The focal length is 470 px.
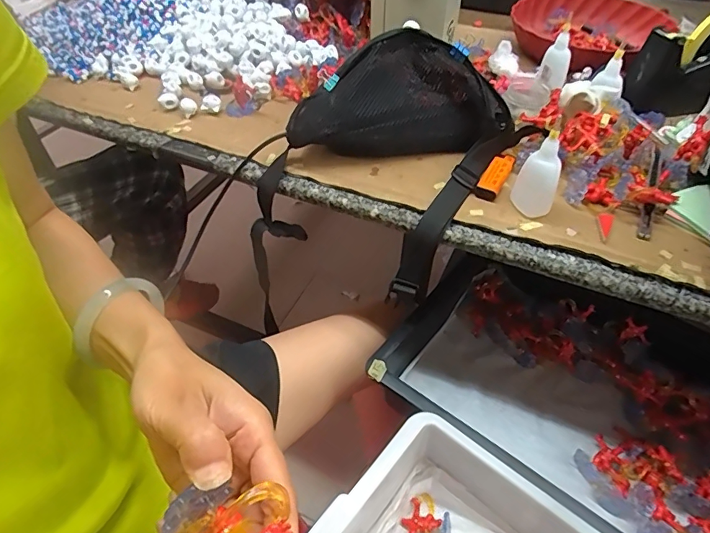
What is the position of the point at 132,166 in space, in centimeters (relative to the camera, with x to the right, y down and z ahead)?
(-40.4, -18.2, 84.6)

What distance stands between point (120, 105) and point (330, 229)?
2.593 ft

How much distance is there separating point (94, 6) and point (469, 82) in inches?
25.93

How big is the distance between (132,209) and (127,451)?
2.124 feet

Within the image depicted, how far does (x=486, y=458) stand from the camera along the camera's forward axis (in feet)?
1.531

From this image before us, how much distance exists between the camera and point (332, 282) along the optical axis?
143.1 centimetres

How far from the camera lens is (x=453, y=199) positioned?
0.504m

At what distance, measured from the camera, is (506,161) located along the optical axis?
539mm

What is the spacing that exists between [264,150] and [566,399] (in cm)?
50.4

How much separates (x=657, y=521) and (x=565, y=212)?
34.3cm

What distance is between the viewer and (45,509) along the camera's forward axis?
264 mm

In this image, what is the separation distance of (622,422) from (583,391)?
5.7 cm

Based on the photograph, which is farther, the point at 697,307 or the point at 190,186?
the point at 190,186

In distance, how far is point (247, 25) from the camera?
72.8cm

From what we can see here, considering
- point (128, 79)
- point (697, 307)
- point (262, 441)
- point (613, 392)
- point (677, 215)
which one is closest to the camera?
point (262, 441)

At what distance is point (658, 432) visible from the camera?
55.6 cm

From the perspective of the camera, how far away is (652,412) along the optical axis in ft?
1.865

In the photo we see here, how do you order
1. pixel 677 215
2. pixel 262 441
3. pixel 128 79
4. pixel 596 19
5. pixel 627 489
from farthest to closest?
pixel 596 19
pixel 128 79
pixel 627 489
pixel 677 215
pixel 262 441

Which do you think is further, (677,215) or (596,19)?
(596,19)

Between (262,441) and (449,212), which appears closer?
(262,441)

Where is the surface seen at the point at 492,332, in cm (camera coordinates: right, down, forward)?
(20.0, 9.5, 67.8)

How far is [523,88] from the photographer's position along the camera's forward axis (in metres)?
0.627

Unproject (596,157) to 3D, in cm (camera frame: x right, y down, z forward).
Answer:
(26.5, -12.0, 51.2)
